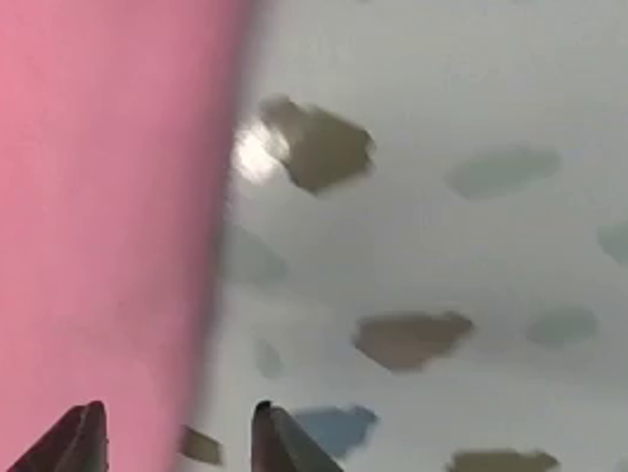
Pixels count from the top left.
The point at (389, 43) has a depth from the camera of 15.0 cm.
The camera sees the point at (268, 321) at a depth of 17.4 cm.
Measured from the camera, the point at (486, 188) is 15.5 cm away.
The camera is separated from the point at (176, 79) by 16.0 cm.
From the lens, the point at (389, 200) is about 16.0 cm away.
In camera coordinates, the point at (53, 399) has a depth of 19.4 cm.
